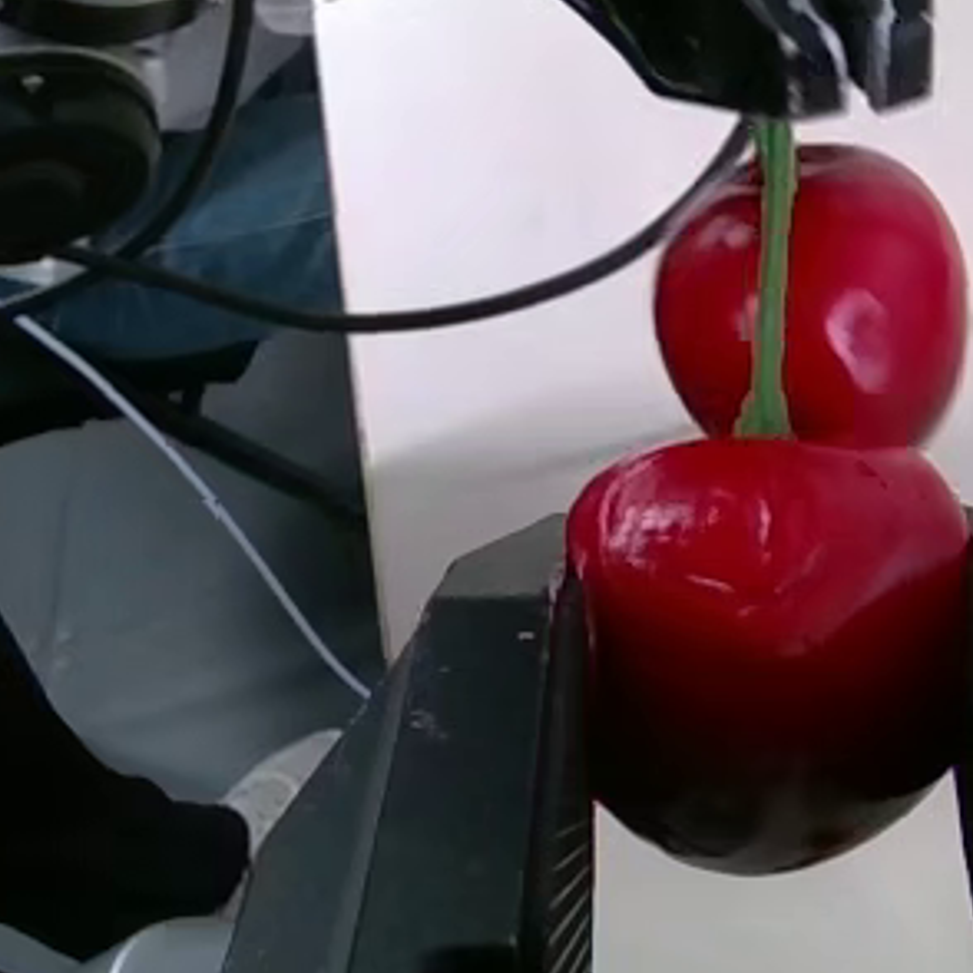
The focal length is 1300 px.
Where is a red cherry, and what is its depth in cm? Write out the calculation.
Location: (769, 580)
Opposite edges: (767, 441), (767, 872)
Size in pixels = 872 - 441 = 431 px
Real size ≈ 2.9 cm
Distance from the camera = focal length * real size / size in pixels = 1300 * 2.9 / 431 = 8.7 cm
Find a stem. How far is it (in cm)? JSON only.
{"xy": [769, 332], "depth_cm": 10.0}
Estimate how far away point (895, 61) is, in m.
0.083
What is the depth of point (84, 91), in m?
0.283
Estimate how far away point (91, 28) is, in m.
0.275
